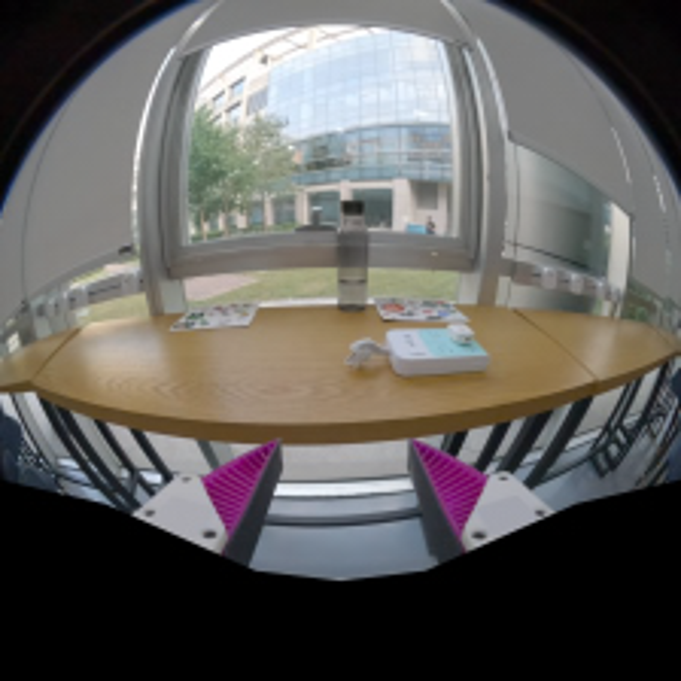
- Could you estimate how far pixel (x=363, y=518) is from the camera?
- Approximately 32.3 inches
- Order pixel (x=186, y=448) and pixel (x=232, y=402) by distance to the camera: which is closest?
- Pixel (x=232, y=402)
- Farther one, pixel (x=250, y=317) or pixel (x=272, y=363)?
- Pixel (x=250, y=317)
- Guess how far pixel (x=144, y=190) is from the lens.
- Approximately 18.9 inches
- How far is pixel (x=515, y=460) from me, looking through this camera?
- Approximately 21.3 inches
- From pixel (x=515, y=460), how far is pixel (x=250, y=317)?
- Approximately 30.4 inches
- How far would I have to move to get from pixel (x=186, y=448) to pixel (x=272, y=363) in a straight line?
- Approximately 46.6 inches
